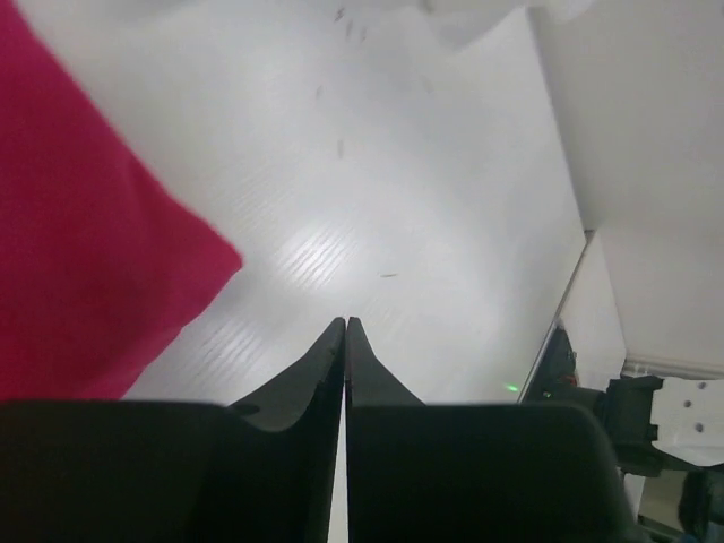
Prompt: How much is the distance from the point at (304, 389) to the point at (35, 223) (inches)? Round it. Don't use digits.
Response: five inches

Prompt: So how far away from us is the point at (304, 389) in this picture (inches)? Round it. Don't use digits.
Response: three inches

Prompt: Quick sanity check: the point at (482, 151) more than 40 inches out from the camera? (Y/N)
Response: N

Prompt: Depth of the point at (548, 310) from the viewer (inches)? Round it. Don't use digits.
Response: twenty-one inches

